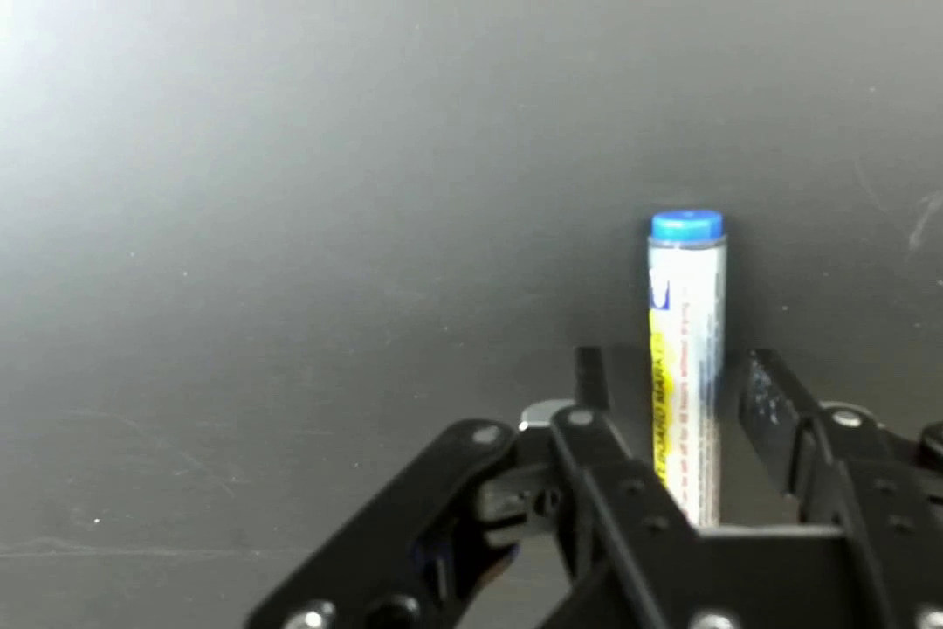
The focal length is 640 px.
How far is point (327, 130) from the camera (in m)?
0.17
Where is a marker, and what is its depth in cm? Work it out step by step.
Pixel: (687, 307)
Endpoints: (651, 368), (720, 368)
Apparent span = 720 - 651 = 69 px
Real span ~ 1.8 cm
Distance from the camera = focal length * real span / apparent span = 640 * 1.8 / 69 = 16.7 cm
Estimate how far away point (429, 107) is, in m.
0.16
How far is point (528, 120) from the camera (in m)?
0.16
